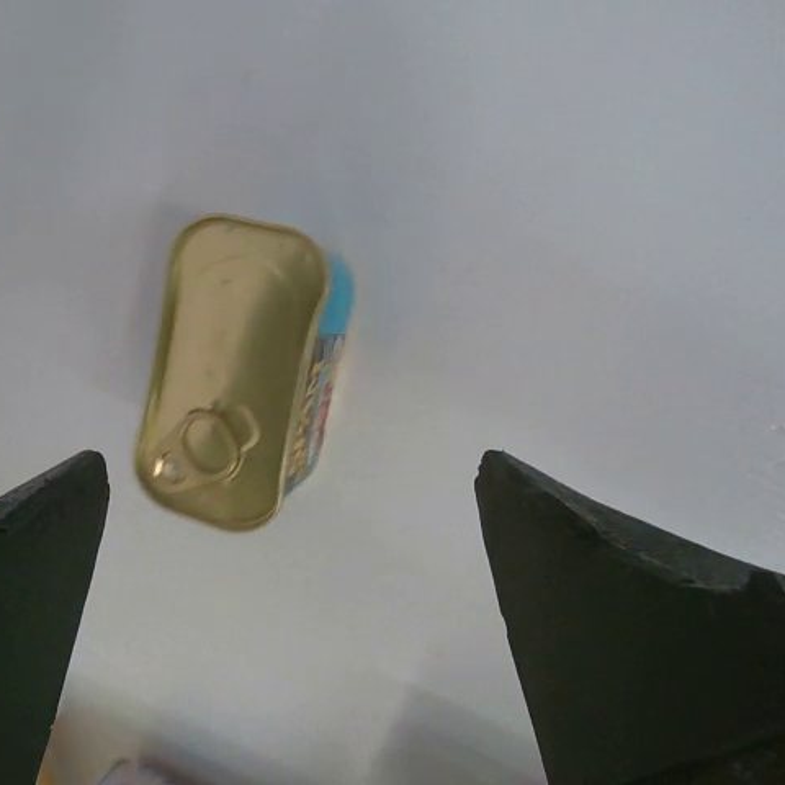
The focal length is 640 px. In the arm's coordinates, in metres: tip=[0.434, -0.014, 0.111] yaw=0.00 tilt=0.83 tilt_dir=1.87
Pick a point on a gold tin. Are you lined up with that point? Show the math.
Gold tin: at (247, 290)
Where the gripper would land if it went straight down: (373, 405)
Gap right in the picture ≈ -0.032 m
Gap up in the picture ≈ 0.043 m
Picture right, in the arm's axes = (cos(yaw), sin(yaw)) = (cos(0.00), sin(0.00)) = (1.000, 0.000)
Picture up, in the arm's axes = (-sin(yaw), cos(yaw)) = (0.000, 1.000)
Move = gap right * picture right + gap up * picture up = -0.032 * (1.000, 0.000) + 0.043 * (0.000, 1.000) = (-0.032, 0.043) m
Target = tip + move = (0.434, -0.014) + (-0.032, 0.043) = (0.402, 0.029) m
Distance to move = sqrt((-0.032)^2 + 0.043^2) = 0.054 m
Lined up (within 0.02 m)? 0.054 >= 0.02, so no
